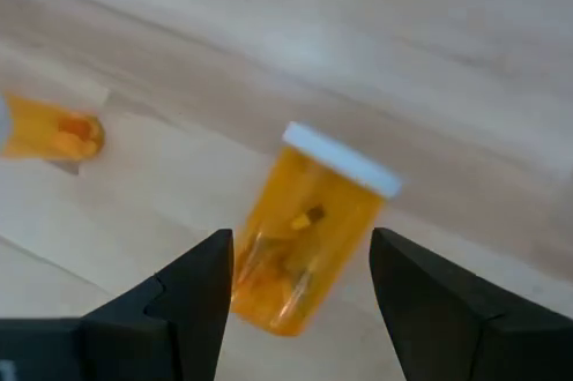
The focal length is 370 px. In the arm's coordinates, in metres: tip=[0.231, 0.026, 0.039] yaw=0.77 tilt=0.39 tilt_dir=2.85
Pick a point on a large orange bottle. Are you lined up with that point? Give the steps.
Large orange bottle: pixel (305, 231)
Where the gripper would land: (313, 228)
Offset right in the image ≈ -0.003 m
Offset up in the image ≈ 0.000 m
Image right, in the arm's axes = (cos(yaw), sin(yaw)) = (cos(0.77), sin(0.77)) = (0.718, 0.696)
Image up, in the arm's axes = (-sin(yaw), cos(yaw)) = (-0.696, 0.718)
Move = offset right · image right + offset up · image up = -0.003 · (0.718, 0.696) + 0.000 · (-0.696, 0.718) = (-0.002, -0.002) m
Goal = tip + move = (0.231, 0.026) + (-0.002, -0.002) = (0.229, 0.024) m
Distance to move = √((-0.002)² + (-0.002)²) = 0.003 m
Lined up (within 0.02 m)? 0.003 < 0.02, so yes
